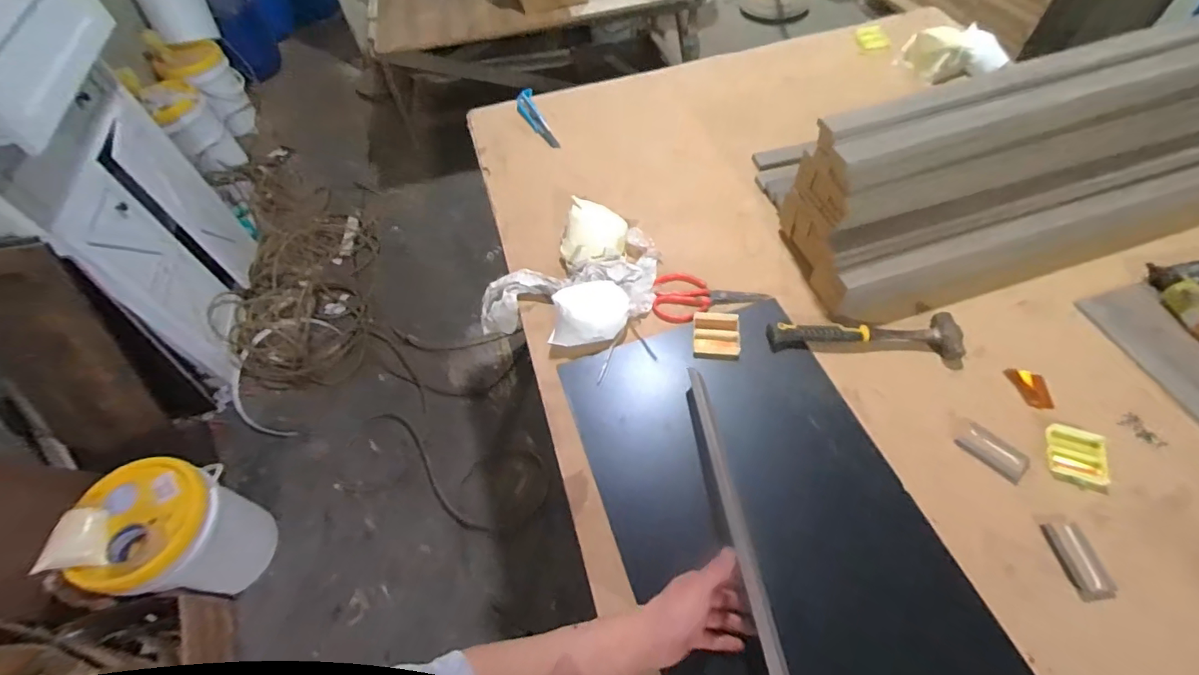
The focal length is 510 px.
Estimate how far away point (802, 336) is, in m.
0.74
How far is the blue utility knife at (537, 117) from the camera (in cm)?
112.6
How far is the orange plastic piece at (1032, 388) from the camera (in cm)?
72.5
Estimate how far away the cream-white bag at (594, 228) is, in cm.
89.2
